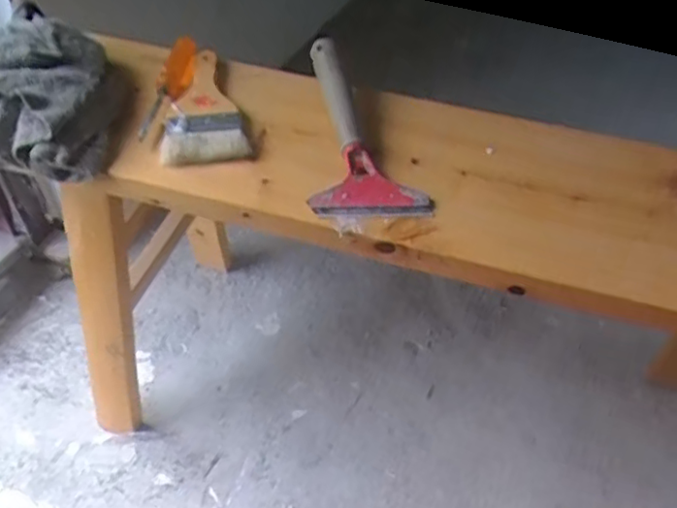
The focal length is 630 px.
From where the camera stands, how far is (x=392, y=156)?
59.4 cm

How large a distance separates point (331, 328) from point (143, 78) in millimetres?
467

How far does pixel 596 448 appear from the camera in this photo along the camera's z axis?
841 millimetres

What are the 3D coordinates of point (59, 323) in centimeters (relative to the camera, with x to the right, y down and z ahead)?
(-42.1, 10.5, 94.7)

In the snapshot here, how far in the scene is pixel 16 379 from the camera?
0.885 meters

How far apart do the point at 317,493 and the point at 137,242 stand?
39.8cm

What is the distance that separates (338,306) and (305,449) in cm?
24.0

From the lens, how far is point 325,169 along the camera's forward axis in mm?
558

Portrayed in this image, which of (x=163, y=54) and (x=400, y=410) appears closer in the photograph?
(x=163, y=54)

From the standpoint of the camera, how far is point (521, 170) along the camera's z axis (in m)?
0.549

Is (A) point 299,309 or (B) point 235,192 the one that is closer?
(B) point 235,192

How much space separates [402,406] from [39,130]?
58.4 centimetres

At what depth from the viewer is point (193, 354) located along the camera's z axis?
926 millimetres

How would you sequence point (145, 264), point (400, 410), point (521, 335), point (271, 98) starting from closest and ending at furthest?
point (271, 98)
point (145, 264)
point (400, 410)
point (521, 335)

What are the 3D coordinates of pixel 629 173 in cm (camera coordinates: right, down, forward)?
(26.4, -7.3, 56.8)

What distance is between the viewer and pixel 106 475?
0.792 metres

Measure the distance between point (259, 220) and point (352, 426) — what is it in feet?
1.393

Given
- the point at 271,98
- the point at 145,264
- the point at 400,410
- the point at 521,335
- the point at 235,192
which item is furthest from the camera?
the point at 521,335

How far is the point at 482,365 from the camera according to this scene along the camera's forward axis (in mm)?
944

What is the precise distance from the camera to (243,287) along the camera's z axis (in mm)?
1004

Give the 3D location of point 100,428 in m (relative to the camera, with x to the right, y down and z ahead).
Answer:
(-0.314, 0.229, 0.827)

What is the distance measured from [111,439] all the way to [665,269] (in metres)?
0.683

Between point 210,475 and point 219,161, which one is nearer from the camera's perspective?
point 219,161
